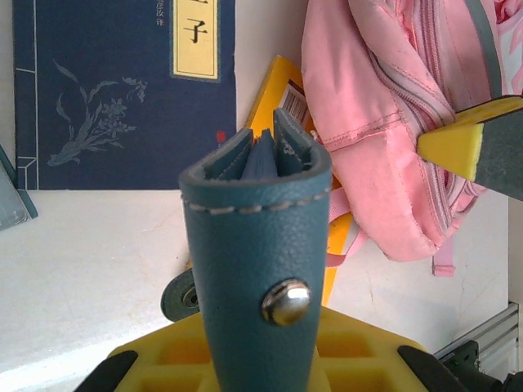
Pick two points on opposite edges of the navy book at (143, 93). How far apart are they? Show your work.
Actual size ≈ 13.7 cm
Endpoints: (14, 95), (234, 93)
Size in pixels = sqrt((234 - 14)^2 + (95 - 93)^2) = 220 px
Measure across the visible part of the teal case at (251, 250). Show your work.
Actual size ≈ 2.1 cm
Endpoints: (189, 250), (325, 250)
Size in pixels = 325 - 189 = 136 px
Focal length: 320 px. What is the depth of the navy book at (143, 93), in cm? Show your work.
Depth = focal length * actual size / size in pixels = 320 * 13.7 / 220 = 19.9 cm
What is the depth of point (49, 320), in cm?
19.5
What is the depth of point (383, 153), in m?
0.216
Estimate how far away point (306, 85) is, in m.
0.233
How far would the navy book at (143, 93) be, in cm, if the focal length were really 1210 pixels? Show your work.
Depth = focal length * actual size / size in pixels = 1210 * 13.7 / 220 = 75.3 cm
